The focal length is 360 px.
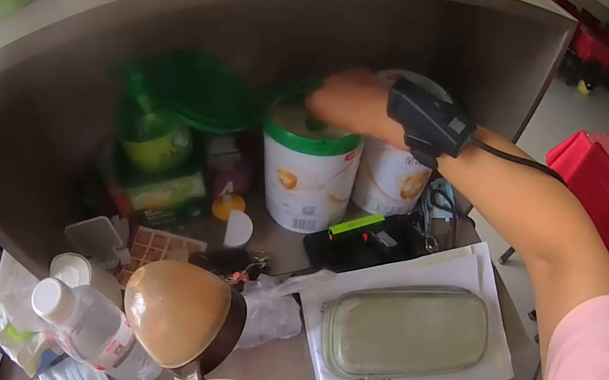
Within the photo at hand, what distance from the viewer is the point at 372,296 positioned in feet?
1.255

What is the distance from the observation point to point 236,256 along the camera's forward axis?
46.9cm

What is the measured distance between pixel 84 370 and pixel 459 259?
52.3 centimetres

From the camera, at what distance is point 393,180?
477 mm

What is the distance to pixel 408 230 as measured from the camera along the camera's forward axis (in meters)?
0.505

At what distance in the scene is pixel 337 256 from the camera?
0.469 meters

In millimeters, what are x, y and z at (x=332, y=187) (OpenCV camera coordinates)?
(35, -3, 443)

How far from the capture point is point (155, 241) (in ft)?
1.554

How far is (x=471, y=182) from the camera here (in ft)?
0.901

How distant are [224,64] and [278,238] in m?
0.255

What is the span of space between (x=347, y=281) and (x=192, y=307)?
249 millimetres

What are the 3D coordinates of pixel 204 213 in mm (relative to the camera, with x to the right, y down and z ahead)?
(-144, 33, 501)

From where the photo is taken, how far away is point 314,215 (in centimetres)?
47.3

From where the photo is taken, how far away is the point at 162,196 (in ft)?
1.462

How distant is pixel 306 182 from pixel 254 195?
0.119 metres

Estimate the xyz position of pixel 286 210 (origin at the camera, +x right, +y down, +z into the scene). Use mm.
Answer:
(-24, 27, 478)
